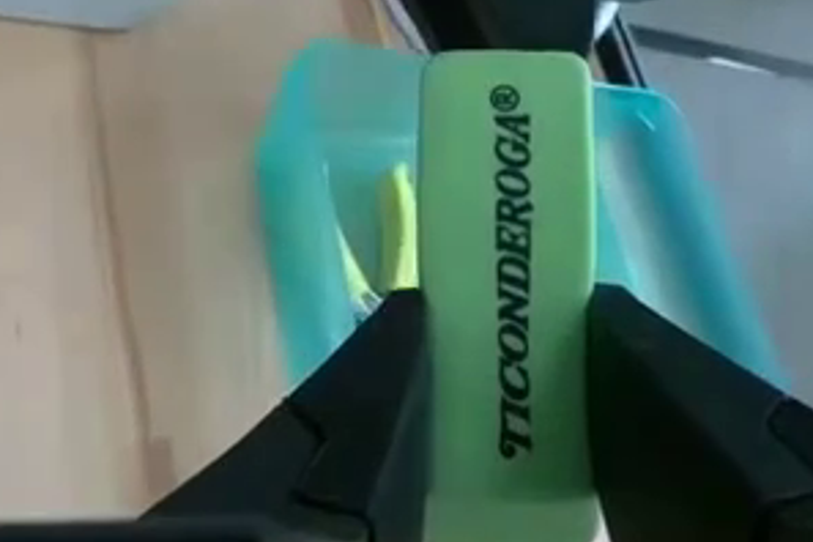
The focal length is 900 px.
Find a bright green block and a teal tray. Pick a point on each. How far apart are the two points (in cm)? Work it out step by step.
Bright green block: pixel (505, 146), depth: about 11.0 cm
Teal tray: pixel (644, 228), depth: about 54.1 cm
Offset in the image plane: about 12.2 cm
Depth offset = 54.1 - 11.0 = 43.1 cm
Total distance = sqrt(offset in the image plane^2 + depth offset^2) = sqrt(12.2^2 + 43.1^2) = 44.8 cm
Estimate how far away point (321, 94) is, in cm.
41.6
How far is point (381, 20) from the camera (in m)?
0.518
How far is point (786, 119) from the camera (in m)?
2.563
